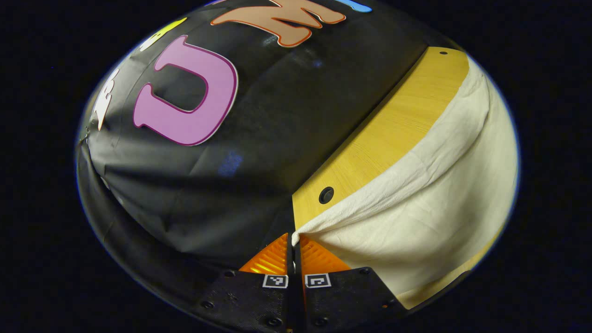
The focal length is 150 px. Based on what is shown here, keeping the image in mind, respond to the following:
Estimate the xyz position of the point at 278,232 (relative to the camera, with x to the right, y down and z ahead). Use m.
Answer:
(-0.072, 0.310, 0.564)

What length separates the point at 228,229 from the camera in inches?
19.09

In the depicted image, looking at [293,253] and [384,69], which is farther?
[384,69]

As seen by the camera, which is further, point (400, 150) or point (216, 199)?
point (216, 199)

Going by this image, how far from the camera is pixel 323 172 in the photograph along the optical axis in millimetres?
473

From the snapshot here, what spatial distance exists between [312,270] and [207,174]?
40.1 cm

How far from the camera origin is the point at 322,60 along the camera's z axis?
24.0 cm

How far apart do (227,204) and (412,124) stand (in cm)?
59.4

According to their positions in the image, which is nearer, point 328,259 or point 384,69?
point 328,259

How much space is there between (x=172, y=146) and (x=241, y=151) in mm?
200

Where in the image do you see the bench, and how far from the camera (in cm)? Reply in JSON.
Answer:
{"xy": [394, 124], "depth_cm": 31.4}

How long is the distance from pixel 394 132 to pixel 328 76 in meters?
0.220

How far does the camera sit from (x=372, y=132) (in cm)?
37.1

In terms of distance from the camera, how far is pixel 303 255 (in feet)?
0.288

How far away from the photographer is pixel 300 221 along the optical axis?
1.436 feet

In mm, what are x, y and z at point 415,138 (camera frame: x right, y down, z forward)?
(260, -72, 242)

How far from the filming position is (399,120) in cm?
30.3

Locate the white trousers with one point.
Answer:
(431, 199)

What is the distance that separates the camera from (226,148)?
35.0 cm
